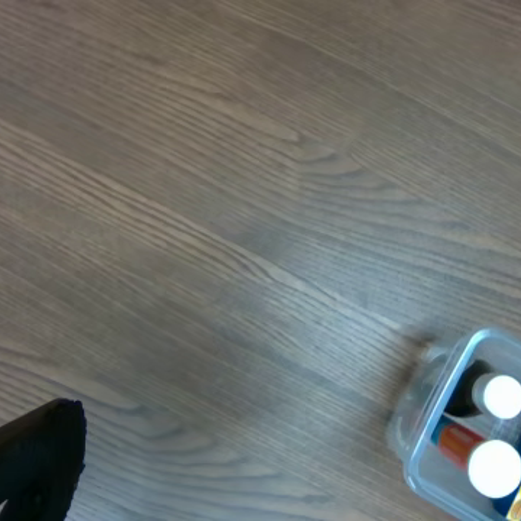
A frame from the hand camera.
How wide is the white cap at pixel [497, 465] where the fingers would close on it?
1.3 inches
